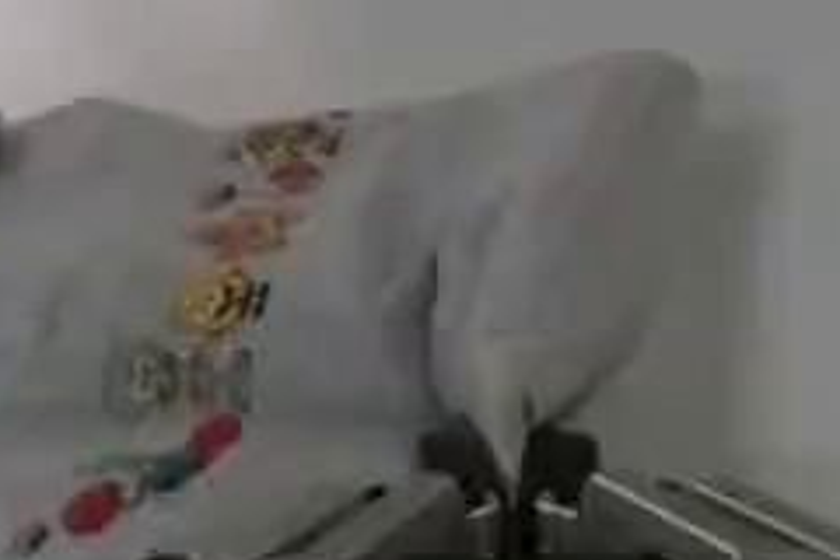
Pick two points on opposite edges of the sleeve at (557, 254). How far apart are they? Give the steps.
Real span ≈ 4.8 cm
Edges: (439, 246), (663, 263)
Span in the image = √((663 − 439)² + (263 − 246)²) = 225 px
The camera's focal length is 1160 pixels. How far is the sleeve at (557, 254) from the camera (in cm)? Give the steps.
Depth = focal length × real span / span in the image = 1160 × 4.8 / 225 = 24.7 cm
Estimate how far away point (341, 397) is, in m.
0.247
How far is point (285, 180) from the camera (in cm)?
30.8
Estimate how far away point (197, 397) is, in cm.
26.2
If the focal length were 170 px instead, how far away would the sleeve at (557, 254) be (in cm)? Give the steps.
Depth = focal length × real span / span in the image = 170 × 4.8 / 225 = 3.6 cm
